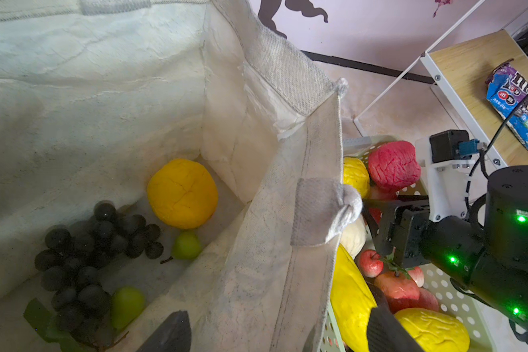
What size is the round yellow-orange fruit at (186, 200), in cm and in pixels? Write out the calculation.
Physical span: about 7.2 cm
Edges: (163, 166), (203, 224)
Apparent span = sqrt((203 - 163)^2 + (224 - 166)^2) = 70 px
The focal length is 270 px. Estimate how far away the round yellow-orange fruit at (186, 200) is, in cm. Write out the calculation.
Depth = focal length * physical span / apparent span = 270 * 7.2 / 70 = 27.8 cm
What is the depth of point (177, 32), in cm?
18.8
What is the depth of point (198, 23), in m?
0.19
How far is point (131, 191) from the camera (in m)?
0.30
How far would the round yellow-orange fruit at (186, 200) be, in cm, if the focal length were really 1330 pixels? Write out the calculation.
Depth = focal length * physical span / apparent span = 1330 * 7.2 / 70 = 136.8 cm
